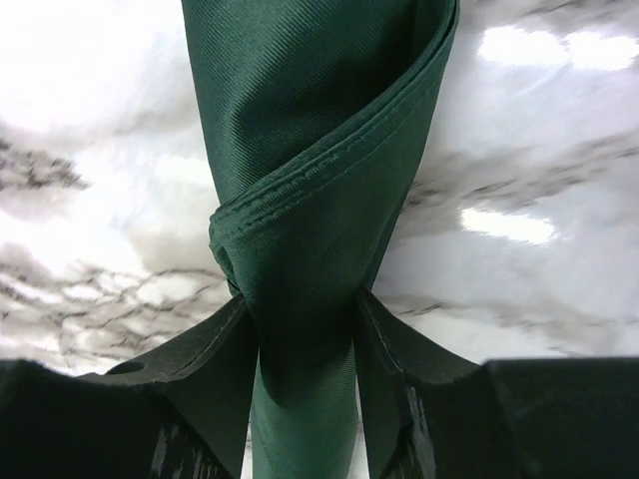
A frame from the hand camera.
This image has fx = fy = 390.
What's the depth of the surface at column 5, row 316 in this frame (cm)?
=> 21.3 cm
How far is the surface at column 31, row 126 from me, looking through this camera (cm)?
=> 15.1 cm
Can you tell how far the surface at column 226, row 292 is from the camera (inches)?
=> 6.7 in
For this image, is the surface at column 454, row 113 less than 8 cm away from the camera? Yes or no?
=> No
